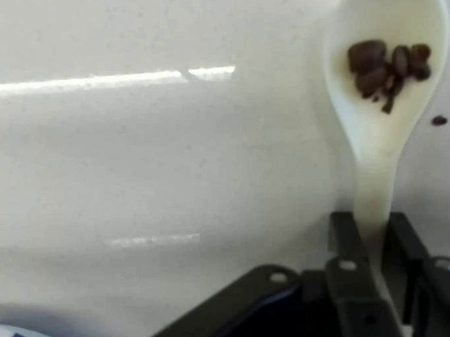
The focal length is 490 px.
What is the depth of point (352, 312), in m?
0.100
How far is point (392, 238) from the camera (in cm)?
15.7
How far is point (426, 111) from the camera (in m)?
0.156
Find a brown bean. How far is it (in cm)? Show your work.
Pixel: (367, 52)
Edge pixels: (348, 59), (385, 53)
Size in pixels = √((385 - 348)² + (59 - 53)²) = 37 px
Real size ≈ 1.1 cm
Depth = focal length · real size / size in pixels = 490 · 1.1 / 37 = 14.6 cm
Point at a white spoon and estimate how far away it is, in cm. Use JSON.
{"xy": [390, 10], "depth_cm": 14.0}
